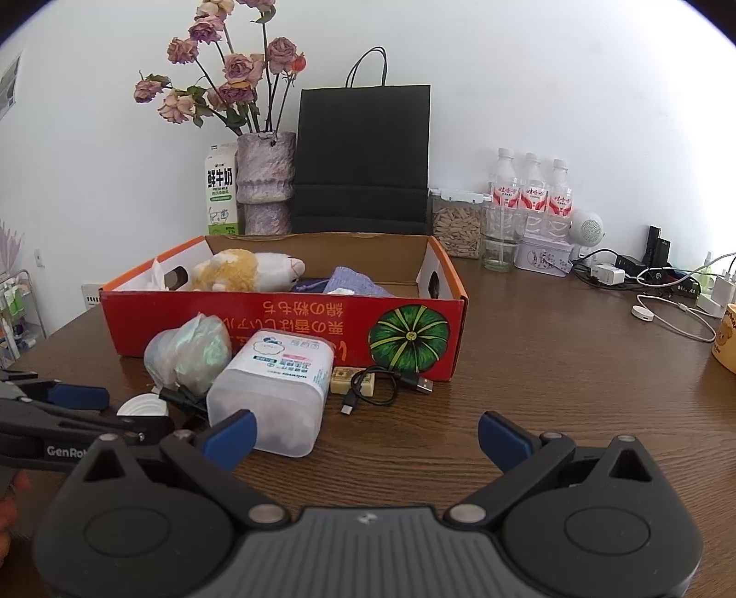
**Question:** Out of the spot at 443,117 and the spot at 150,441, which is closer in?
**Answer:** the spot at 150,441

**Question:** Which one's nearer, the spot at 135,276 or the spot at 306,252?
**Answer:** the spot at 135,276

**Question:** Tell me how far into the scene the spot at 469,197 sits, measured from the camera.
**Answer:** 55.8 centimetres

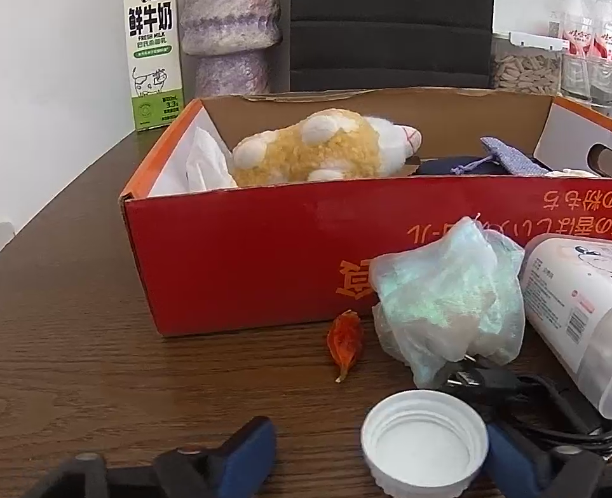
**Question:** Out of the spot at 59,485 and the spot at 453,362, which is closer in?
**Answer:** the spot at 59,485

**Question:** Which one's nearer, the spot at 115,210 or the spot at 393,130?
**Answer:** the spot at 393,130

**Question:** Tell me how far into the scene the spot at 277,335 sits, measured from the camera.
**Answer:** 21.5 centimetres

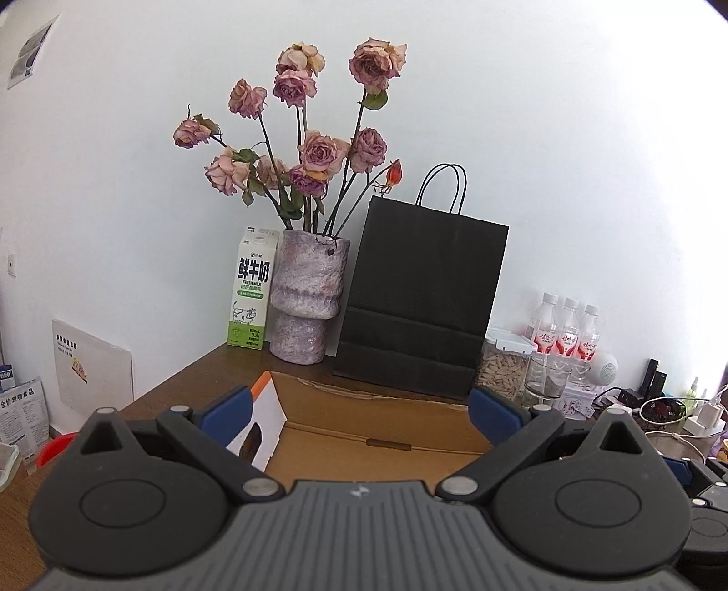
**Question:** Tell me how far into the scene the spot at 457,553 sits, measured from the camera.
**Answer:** 4.1 centimetres

